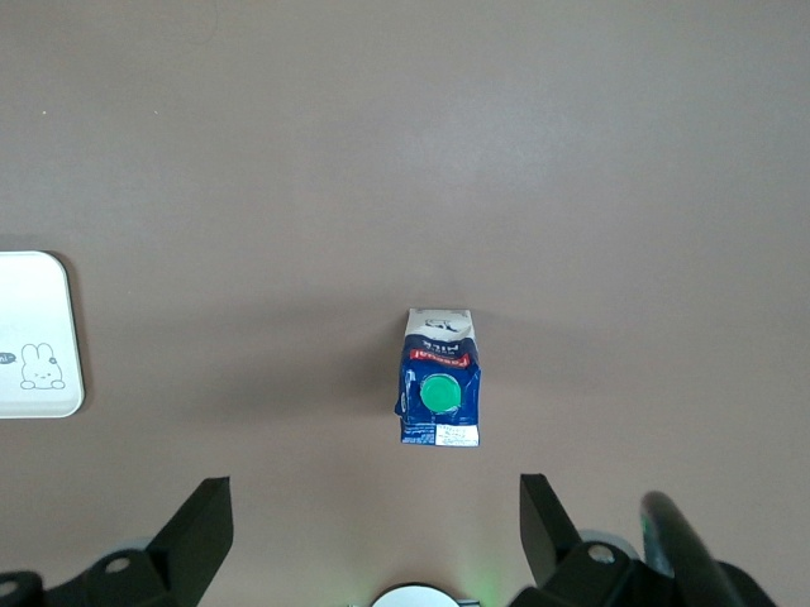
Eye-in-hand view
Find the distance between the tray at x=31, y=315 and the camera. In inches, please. Depth: 24.4 inches.
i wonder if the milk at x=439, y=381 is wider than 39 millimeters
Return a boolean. True
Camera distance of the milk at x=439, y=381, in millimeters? Maybe 433 millimeters.
